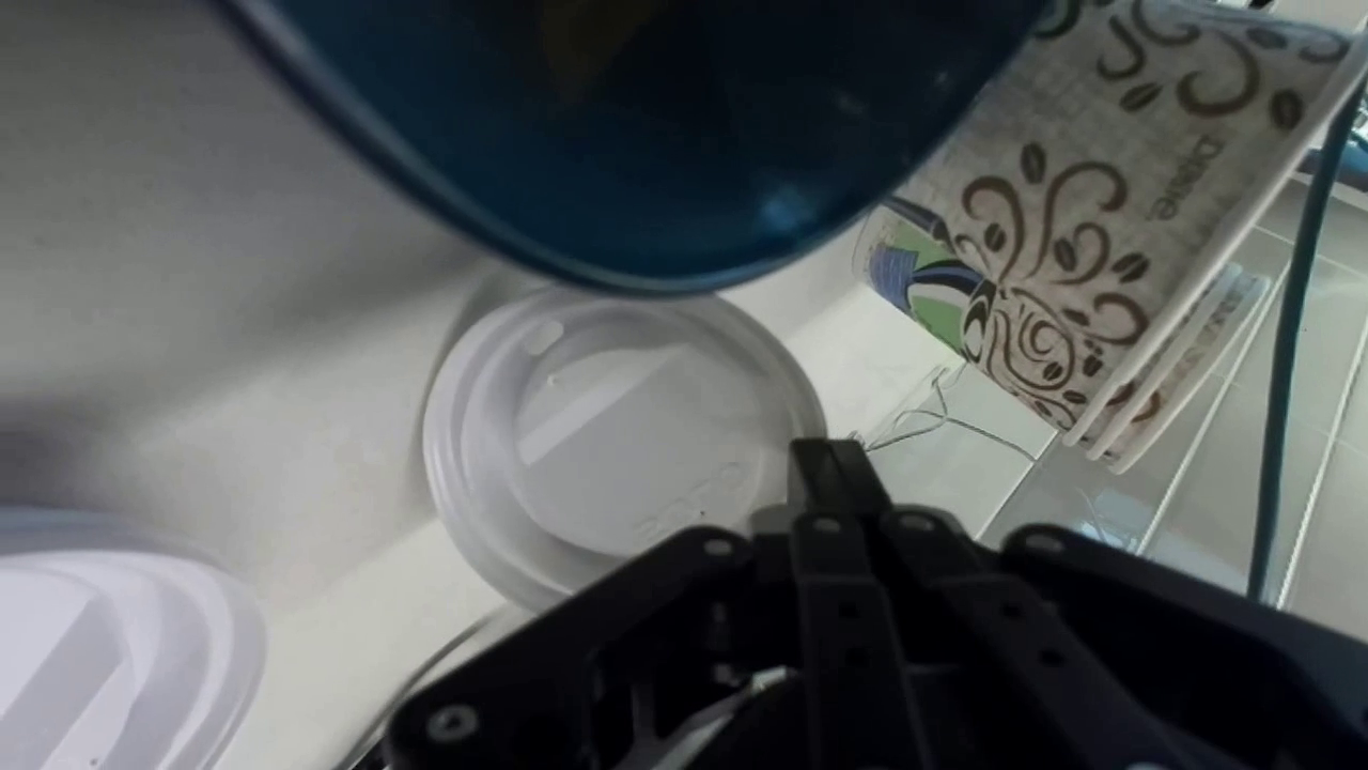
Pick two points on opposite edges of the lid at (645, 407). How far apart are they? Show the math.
Real size ≈ 8.6 cm
Endpoints: (433, 493), (786, 351)
Size in the image = √((786 - 433)² + (493 - 351)²) = 380 px
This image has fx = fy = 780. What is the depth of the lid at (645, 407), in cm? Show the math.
Distance = focal length × real size / size in the image = 780 × 8.6 / 380 = 17.7 cm
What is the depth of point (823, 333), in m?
0.358
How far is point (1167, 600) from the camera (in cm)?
10.5
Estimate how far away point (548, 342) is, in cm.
18.3
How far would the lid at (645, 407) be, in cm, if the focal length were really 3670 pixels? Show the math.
Distance = focal length × real size / size in the image = 3670 × 8.6 / 380 = 83.1 cm
